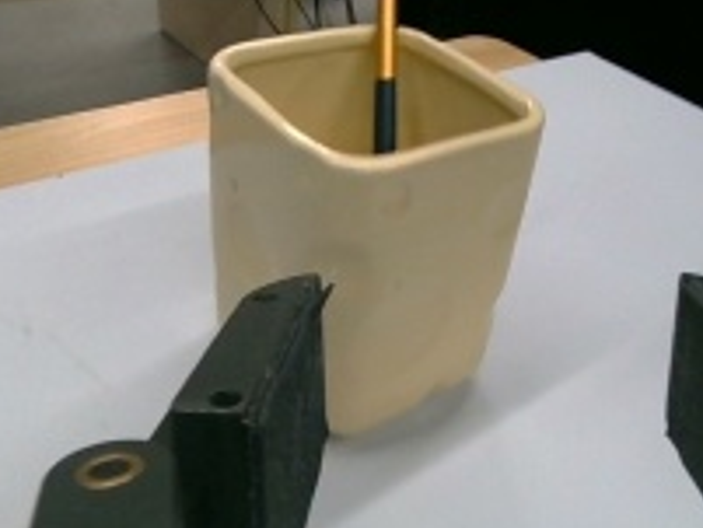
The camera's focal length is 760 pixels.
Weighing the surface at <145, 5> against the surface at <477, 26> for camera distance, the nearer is the surface at <477, 26>.
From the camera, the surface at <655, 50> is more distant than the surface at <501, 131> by 112.9 cm.
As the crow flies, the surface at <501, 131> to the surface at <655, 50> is 128.6 cm.
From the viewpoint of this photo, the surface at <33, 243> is 33.2 cm away.
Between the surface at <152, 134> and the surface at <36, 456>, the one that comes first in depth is the surface at <36, 456>.
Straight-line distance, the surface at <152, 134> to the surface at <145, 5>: 193.0 cm.
